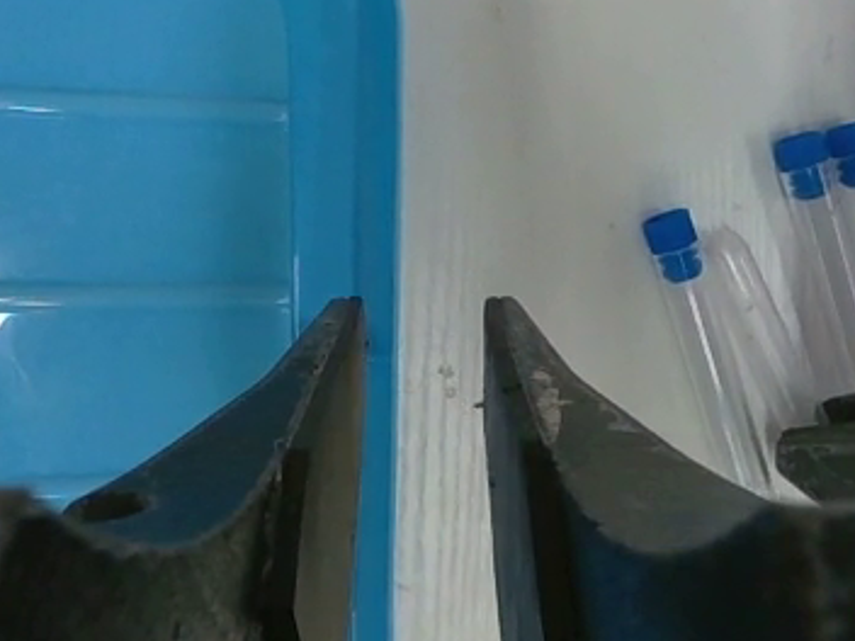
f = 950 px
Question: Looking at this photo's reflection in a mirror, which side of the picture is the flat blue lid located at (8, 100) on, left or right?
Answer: Right

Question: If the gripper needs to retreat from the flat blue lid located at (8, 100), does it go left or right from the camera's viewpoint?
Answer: Right

